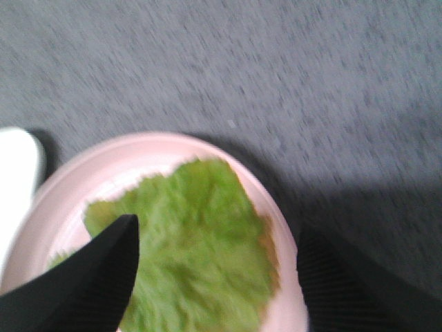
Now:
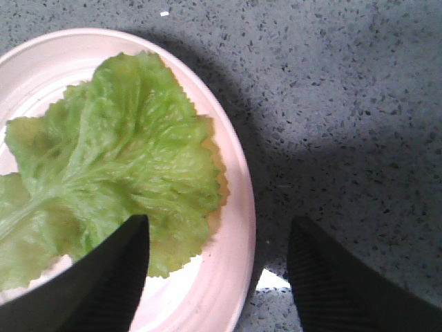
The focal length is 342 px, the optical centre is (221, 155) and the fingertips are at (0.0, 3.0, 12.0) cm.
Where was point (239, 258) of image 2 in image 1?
out of view
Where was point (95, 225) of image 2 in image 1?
[153, 304]
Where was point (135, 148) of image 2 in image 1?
[196, 236]
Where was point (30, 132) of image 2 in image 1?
[104, 213]
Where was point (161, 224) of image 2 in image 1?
[214, 312]
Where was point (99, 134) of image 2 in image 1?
[168, 223]
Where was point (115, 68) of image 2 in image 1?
[191, 171]
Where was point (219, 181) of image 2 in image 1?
[271, 276]
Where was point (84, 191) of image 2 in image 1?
[148, 272]
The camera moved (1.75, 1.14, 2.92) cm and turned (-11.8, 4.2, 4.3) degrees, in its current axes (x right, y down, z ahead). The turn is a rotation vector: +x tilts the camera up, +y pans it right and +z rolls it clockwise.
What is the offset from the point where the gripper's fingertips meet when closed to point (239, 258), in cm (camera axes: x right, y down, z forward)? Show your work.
In image 1: out of view, so can't triangulate
Estimated depth ≈ 16.4 cm
Right of the camera = (x − centre x) × depth ÷ focal length = (239 − 221) × 16.4 ÷ 342 = 0.9 cm
Down from the camera = (y − centre y) × depth ÷ focal length = (258 − 155) × 16.4 ÷ 342 = 4.9 cm
Offset = (right, down, depth) − fingertips = (0.9, 4.9, 16.4) − (0.0, 3.0, 12.0) = (0.9, 1.9, 4.4) cm
Is that point where the fingertips would close? no
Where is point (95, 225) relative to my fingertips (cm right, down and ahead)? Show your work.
In image 1: (153, 304)
Lens distortion: small
Corrected for the turn = (153, 304) rotated by (11.8, -4.2, -4.3) degrees = (140, 233)
Disparity in x = 140 − 95 = 45 px
Pixels from centre = 140 − 221 = -81 px
Depth = (focal length × move right − pixels from centre × move ahead) ÷ disparity = (342 × 1.75 − (-81) × 2.92) ÷ 45 = (598.5 − (-236.52)) ÷ 45 = 835.02 ÷ 45 = 18.6 cm
Right of the camera = (x − centre x) × depth ÷ focal length = (95 − 221) × 18.6 ÷ 342 = -6.9 cm
Down from the camera = (y − centre y) × depth ÷ focal length = (225 − 155) × 18.6 ÷ 342 = 3.8 cm
Offset = (right, down, depth) − fingertips = (-6.9, 3.8, 18.6) − (0.0, 3.0, 12.0) = (-6.9, 0.8, 6.6) cm
Is that point where the fingertips would close? no
